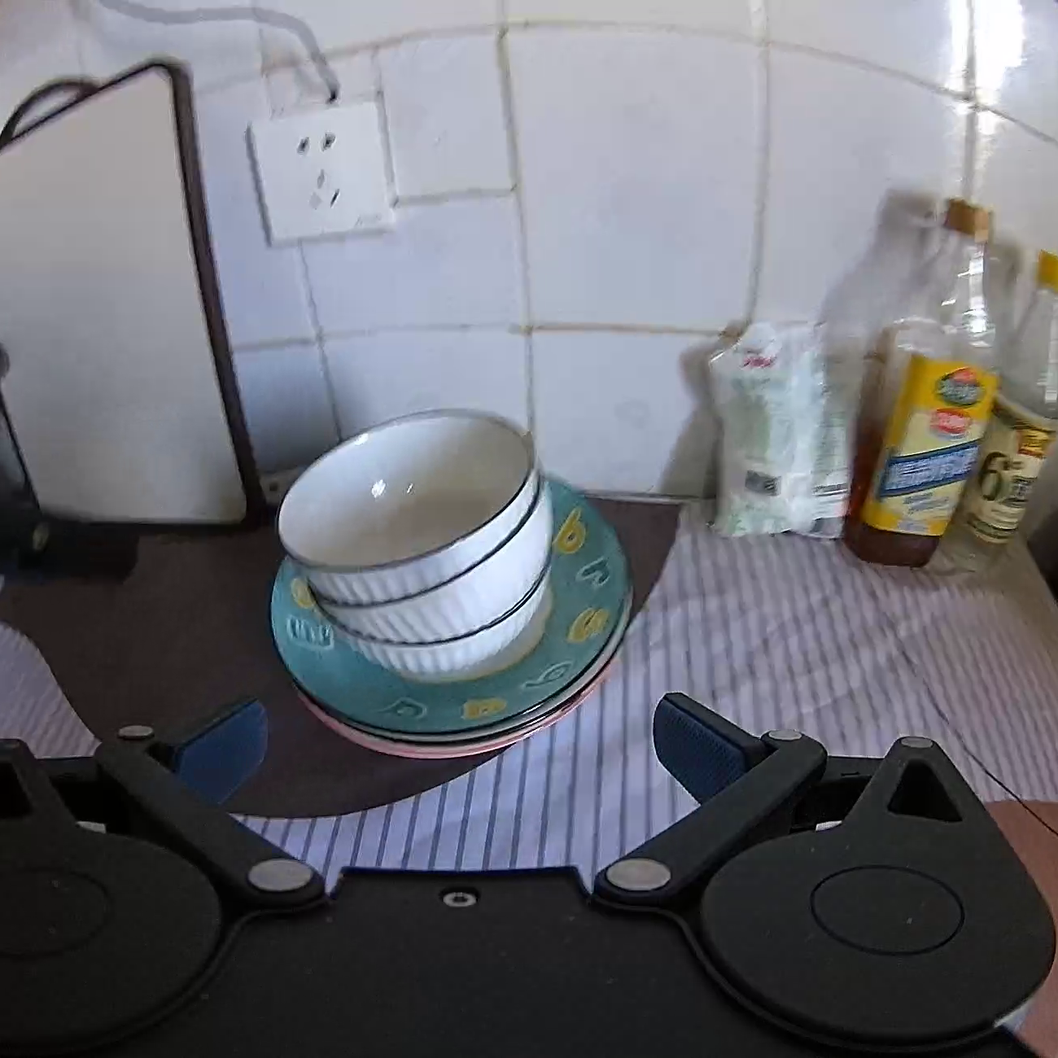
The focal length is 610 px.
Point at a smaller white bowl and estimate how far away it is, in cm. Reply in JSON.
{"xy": [474, 655], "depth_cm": 28.2}
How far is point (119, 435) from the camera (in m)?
0.421
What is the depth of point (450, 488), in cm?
31.3
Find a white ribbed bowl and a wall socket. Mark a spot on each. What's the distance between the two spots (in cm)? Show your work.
White ribbed bowl: pixel (483, 592), depth ≈ 26.0 cm
Wall socket: pixel (320, 163), depth ≈ 31.7 cm
Difference in the image plane ≈ 28.8 cm
Depth difference = 31.7 - 26.0 = 5.7 cm
Straight-line distance = √(difference in the image plane² + depth difference²) = √(28.8² + 5.7²) = 29.4 cm
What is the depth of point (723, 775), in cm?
9.7
